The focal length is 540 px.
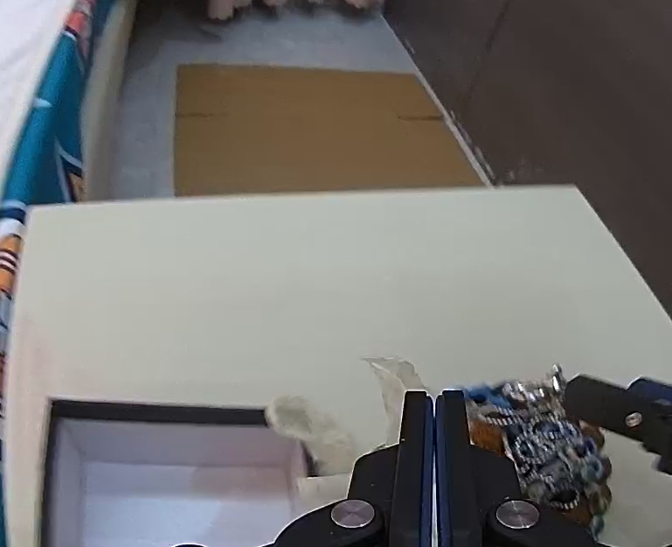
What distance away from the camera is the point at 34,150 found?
0.374 meters

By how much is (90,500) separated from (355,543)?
0.629 ft

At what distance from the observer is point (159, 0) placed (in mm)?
1490

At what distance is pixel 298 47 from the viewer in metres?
1.473

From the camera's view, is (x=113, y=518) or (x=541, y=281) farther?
(x=541, y=281)

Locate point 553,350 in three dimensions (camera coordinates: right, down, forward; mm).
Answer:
(138, 50, 321)

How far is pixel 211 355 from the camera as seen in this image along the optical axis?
0.280m

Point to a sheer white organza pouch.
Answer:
[307,422]

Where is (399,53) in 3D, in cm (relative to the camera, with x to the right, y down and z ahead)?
(18.1, -68.1, 156.7)

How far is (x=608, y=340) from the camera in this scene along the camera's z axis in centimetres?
33.3

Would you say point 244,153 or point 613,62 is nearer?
point 613,62

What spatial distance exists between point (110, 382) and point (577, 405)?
8.72 inches

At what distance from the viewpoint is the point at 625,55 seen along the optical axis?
773 millimetres

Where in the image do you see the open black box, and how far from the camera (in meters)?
(154, 500), 0.221 meters

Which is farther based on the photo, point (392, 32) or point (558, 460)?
point (392, 32)

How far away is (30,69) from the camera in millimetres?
426

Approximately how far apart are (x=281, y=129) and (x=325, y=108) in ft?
0.499

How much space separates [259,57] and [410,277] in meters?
1.234

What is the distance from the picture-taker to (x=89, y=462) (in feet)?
0.728
